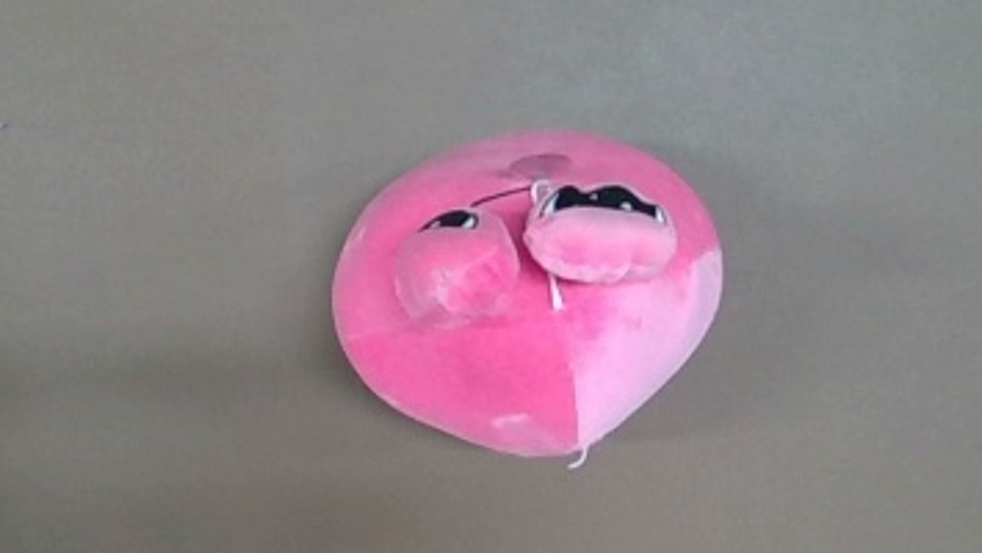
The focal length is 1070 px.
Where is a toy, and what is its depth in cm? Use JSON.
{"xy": [529, 277], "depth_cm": 43.5}
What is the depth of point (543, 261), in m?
0.41
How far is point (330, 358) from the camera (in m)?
0.60
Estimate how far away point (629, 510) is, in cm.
60.8
